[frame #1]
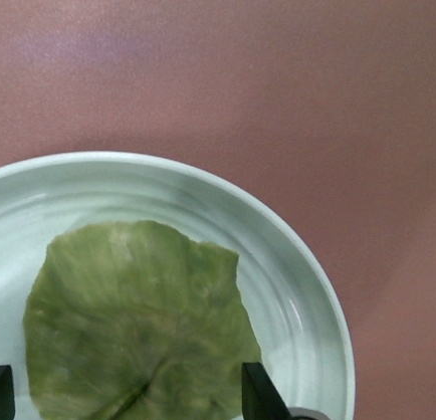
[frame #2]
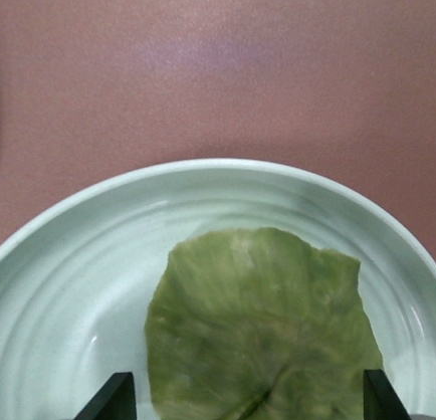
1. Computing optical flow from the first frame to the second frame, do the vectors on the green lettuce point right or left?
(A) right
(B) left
A
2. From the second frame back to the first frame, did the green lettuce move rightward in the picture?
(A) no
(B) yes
A
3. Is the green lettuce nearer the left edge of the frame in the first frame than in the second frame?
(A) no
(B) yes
B
